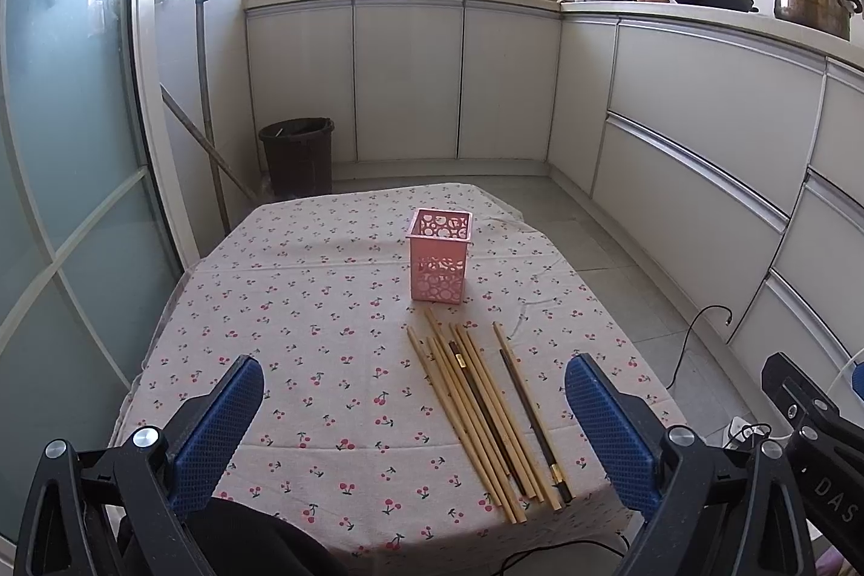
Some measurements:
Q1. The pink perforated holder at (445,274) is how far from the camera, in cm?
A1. 46

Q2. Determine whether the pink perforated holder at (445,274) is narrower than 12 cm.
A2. Yes

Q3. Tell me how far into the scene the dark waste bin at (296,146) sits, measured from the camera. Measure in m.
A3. 1.09

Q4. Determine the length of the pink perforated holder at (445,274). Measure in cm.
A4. 12

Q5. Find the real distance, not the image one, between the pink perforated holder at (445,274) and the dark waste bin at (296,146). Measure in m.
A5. 0.83

